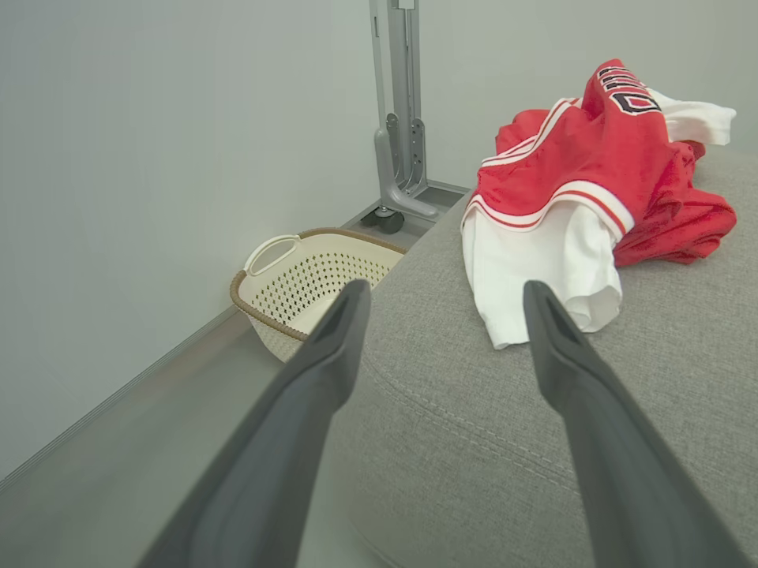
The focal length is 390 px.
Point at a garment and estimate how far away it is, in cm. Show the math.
Location: (587, 206)
Edge pixels: (470, 283), (676, 141)
Apparent size = √((676 − 470)² + (283 − 141)²) = 250 px
Physical size ≈ 15.8 cm
Distance = focal length × physical size ÷ apparent size = 390 × 15.8 ÷ 250 = 24.6 cm
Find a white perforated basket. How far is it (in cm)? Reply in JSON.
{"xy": [285, 293], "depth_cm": 69.8}
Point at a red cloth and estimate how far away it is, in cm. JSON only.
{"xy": [587, 152], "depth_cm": 27.3}
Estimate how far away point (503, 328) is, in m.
0.238
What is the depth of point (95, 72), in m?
0.411
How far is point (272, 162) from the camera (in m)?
0.654
